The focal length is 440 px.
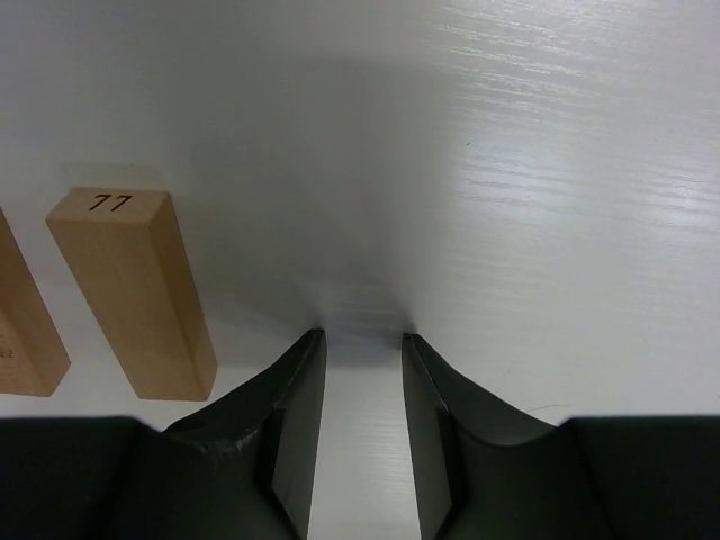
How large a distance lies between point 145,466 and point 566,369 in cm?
15.3

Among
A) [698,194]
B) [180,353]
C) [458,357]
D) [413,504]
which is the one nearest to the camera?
[698,194]

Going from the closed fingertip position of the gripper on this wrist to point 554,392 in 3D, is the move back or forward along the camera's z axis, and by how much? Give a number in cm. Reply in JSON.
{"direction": "forward", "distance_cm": 2.0}

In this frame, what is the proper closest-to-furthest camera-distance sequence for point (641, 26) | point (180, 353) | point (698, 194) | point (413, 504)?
point (641, 26) → point (698, 194) → point (180, 353) → point (413, 504)

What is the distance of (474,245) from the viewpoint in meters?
0.122

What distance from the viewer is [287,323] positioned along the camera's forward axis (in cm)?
14.3

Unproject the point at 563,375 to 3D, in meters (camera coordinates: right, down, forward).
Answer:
(0.071, 0.037, 0.161)

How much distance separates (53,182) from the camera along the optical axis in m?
0.108

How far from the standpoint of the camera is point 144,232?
102 mm

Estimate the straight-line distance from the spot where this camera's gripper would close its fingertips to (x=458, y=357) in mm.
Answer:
35

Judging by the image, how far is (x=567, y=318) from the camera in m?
0.141

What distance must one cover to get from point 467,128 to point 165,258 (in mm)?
80

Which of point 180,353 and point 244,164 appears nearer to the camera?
point 244,164

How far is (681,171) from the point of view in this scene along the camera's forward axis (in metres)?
0.106

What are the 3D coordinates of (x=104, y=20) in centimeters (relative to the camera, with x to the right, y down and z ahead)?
(-5.1, -5.0, 8.5)

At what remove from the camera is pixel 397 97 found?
0.095m

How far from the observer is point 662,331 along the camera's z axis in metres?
0.145

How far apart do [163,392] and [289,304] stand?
2.06 inches

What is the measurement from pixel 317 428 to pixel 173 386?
1.98 inches

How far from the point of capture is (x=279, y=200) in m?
0.112

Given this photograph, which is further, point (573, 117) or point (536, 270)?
point (536, 270)

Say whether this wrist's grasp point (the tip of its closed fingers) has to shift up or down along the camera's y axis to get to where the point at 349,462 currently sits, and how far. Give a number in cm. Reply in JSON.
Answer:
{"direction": "down", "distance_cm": 6.6}

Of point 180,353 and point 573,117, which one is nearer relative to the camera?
point 573,117

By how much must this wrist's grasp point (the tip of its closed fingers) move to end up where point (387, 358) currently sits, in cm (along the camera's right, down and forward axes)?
(1.0, 0.7, 0.6)

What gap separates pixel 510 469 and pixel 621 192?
9.0 centimetres

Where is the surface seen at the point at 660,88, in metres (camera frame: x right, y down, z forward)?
(0.062, -0.040, 0.093)

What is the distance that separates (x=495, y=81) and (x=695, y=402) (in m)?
0.159
